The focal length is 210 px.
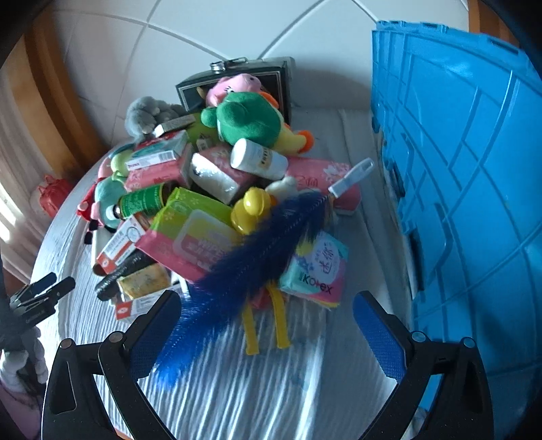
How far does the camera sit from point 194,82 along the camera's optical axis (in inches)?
13.24

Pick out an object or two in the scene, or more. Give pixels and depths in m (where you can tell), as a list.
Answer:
- Kotex pack [315,267]: 0.192 m
- dark box [271,74]: 0.330 m
- blue plastic crate [467,169]
- blue feather duster [257,261]: 0.178 m

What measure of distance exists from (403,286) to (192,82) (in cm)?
51.0

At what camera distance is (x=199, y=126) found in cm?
27.3

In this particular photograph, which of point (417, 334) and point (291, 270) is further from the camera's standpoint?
point (291, 270)

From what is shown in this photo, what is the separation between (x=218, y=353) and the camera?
193 mm

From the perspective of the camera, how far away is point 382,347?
0.233ft

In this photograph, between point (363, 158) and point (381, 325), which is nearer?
point (381, 325)

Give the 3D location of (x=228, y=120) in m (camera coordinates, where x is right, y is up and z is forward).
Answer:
(-0.049, 0.130, 0.225)

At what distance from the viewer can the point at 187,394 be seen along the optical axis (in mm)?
164

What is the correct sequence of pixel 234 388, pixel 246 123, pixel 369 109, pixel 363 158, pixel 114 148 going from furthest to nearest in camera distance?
1. pixel 114 148
2. pixel 369 109
3. pixel 363 158
4. pixel 246 123
5. pixel 234 388

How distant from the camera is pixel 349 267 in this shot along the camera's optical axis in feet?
0.759

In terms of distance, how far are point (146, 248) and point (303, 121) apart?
16.72 inches

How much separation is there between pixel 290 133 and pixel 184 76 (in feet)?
1.819

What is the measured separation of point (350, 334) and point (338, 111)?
50.0cm

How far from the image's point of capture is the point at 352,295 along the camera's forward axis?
0.211 metres

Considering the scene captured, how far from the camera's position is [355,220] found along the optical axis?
26.7cm

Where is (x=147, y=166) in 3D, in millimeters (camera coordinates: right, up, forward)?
(-165, 83, 239)
